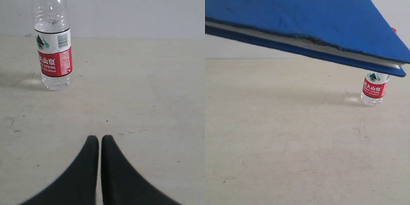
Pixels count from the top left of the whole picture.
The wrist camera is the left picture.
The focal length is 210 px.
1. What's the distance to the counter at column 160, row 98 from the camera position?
Approximately 42.5 cm.
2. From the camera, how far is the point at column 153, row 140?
Maybe 34.0 cm.
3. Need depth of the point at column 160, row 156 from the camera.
31.7 cm or so.
